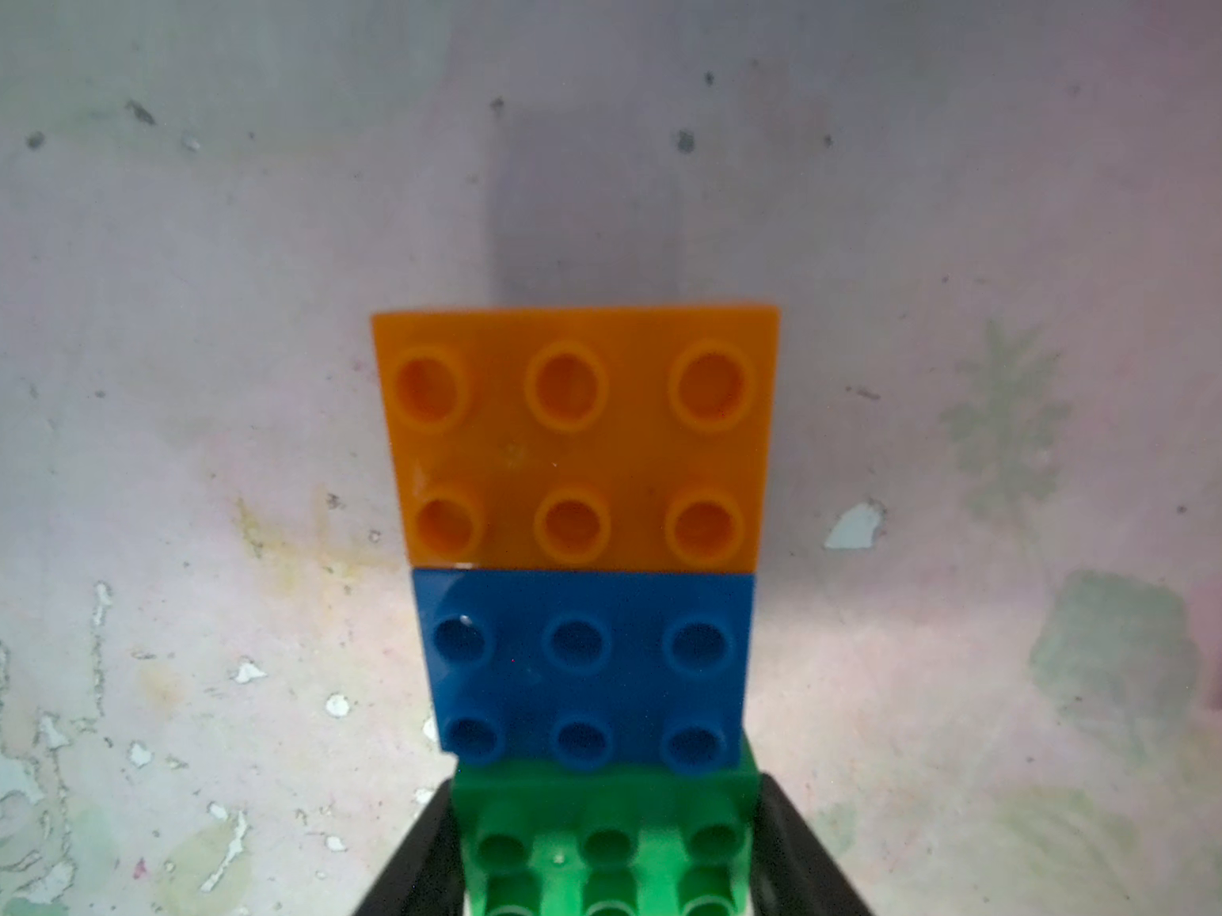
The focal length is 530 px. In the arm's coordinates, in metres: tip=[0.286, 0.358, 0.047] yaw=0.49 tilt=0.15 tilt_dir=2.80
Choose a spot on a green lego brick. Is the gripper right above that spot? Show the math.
Green lego brick: pixel (620, 845)
Going straight down, the gripper lands at: (596, 797)
Offset right in the picture ≈ 0.005 m
Offset up in the picture ≈ 0.007 m (measured parallel to the ground, though from here the point appears below the landing spot)
Picture right, in the arm's axes = (cos(yaw), sin(yaw)) = (cos(0.49), sin(0.49)) = (0.882, 0.471)
Picture up, in the arm's axes = (-sin(yaw), cos(yaw)) = (-0.471, 0.882)
Move = offset right × picture right + offset up × picture up = 0.005 × (0.882, 0.471) + 0.007 × (-0.471, 0.882) = (0.001, 0.009) m
Target = tip + move = (0.286, 0.358) + (0.001, 0.009) = (0.287, 0.367) m
Length of the move = √(0.001² + 0.009²) = 0.009 m
Lined up (within 0.02 m)? 0.009 < 0.02, so yes
